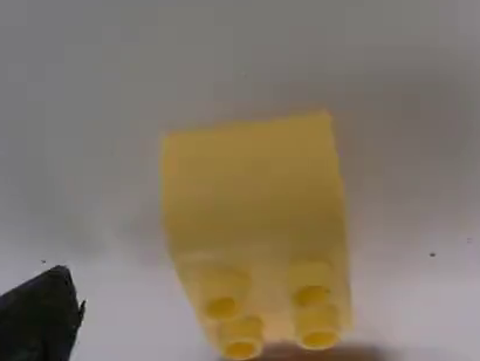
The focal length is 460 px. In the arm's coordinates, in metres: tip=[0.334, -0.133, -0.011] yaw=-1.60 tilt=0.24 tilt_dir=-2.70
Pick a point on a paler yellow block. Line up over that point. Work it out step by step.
Paler yellow block: pixel (256, 218)
Where the gripper would land: (301, 290)
Offset right in the picture ≈ -0.008 m
Offset up in the picture ≈ 0.023 m
Picture right, in the arm's axes = (cos(yaw), sin(yaw)) = (cos(-1.60), sin(-1.60)) = (-0.029, -1.000)
Picture up, in the arm's axes = (-sin(yaw), cos(yaw)) = (1.000, -0.029)
Move = offset right × picture right + offset up × picture up = -0.008 × (-0.029, -1.000) + 0.023 × (1.000, -0.029) = (0.023, 0.007) m
Target = tip + move = (0.334, -0.133) + (0.023, 0.007) = (0.357, -0.126) m
Distance to move = √(0.023² + 0.007²) = 0.024 m
Lined up before moving (within 0.02 m)? 0.024 ≥ 0.02, so no
